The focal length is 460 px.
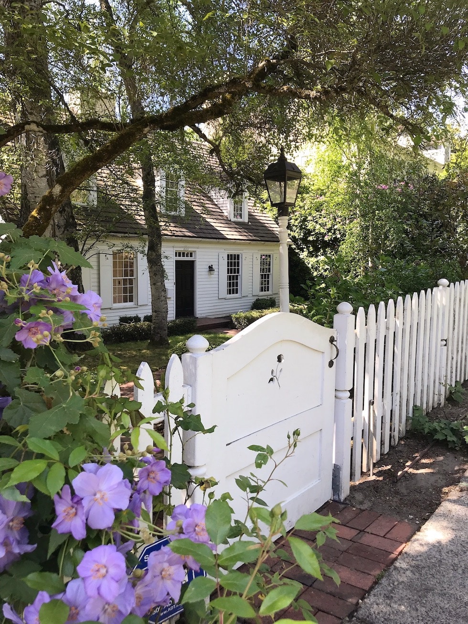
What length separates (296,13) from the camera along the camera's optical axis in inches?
191

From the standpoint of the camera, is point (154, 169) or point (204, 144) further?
point (204, 144)

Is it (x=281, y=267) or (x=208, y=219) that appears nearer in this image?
(x=281, y=267)

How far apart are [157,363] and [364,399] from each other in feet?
23.4

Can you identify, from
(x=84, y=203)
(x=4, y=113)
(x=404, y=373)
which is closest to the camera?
(x=404, y=373)

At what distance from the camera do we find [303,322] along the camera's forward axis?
9.98 ft

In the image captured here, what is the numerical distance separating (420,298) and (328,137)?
6.73 metres

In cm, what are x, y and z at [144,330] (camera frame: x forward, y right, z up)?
(1467, -285, -58)

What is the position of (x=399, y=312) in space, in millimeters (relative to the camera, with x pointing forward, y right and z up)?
(4344, 1562, -7)

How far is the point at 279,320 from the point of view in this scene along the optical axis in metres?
2.81

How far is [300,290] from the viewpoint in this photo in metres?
21.3

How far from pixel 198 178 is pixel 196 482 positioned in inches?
379

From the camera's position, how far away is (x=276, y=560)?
8.85ft

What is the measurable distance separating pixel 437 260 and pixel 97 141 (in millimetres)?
6182

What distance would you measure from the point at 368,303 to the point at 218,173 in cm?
824

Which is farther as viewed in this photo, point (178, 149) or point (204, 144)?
point (204, 144)

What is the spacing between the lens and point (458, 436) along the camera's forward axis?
4.44 metres

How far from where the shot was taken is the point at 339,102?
18.5 ft

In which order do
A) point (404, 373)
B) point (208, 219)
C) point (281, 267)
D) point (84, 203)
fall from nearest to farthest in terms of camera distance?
point (404, 373) < point (281, 267) < point (84, 203) < point (208, 219)

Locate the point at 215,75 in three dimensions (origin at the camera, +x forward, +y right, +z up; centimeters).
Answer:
(593, -24, 304)

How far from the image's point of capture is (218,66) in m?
5.94

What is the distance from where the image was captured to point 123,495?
892 millimetres

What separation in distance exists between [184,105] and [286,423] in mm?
4099
